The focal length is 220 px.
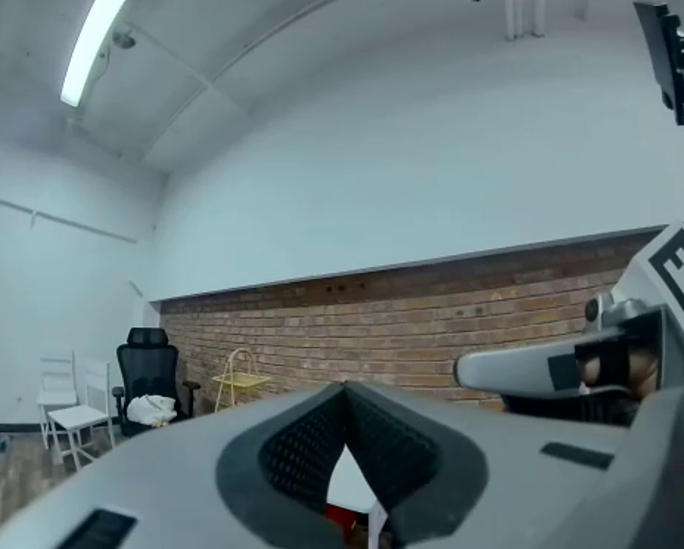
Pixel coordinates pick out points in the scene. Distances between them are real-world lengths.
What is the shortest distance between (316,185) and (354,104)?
0.621m

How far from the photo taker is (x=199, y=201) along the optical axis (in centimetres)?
185.8

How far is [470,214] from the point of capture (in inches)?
32.63

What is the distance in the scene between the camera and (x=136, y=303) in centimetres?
203.6

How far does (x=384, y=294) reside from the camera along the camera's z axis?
1.085 m

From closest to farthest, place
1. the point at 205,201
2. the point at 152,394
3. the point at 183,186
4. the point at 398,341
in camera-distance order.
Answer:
the point at 398,341 < the point at 152,394 < the point at 205,201 < the point at 183,186

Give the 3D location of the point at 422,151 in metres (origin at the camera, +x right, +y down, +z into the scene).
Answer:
(0.391, -0.599, 0.968)

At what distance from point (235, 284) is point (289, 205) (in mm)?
621

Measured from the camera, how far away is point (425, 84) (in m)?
1.020

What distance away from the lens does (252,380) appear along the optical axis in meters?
0.886

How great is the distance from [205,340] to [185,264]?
2.302 ft

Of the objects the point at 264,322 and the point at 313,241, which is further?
the point at 264,322

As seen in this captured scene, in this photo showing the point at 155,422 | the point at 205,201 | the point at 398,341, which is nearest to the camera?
the point at 398,341

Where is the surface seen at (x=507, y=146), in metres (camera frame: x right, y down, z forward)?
(0.747, -0.574, 0.786)

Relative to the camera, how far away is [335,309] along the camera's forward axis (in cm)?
118.6

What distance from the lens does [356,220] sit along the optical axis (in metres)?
1.060

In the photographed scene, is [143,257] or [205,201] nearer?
[205,201]

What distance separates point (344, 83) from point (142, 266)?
9.439ft

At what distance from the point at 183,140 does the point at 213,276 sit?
184.8cm

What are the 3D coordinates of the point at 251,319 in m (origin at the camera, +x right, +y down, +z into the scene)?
(-0.623, 0.310, 1.456)

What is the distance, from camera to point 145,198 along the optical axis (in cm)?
223.6

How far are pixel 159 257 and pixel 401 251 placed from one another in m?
2.600
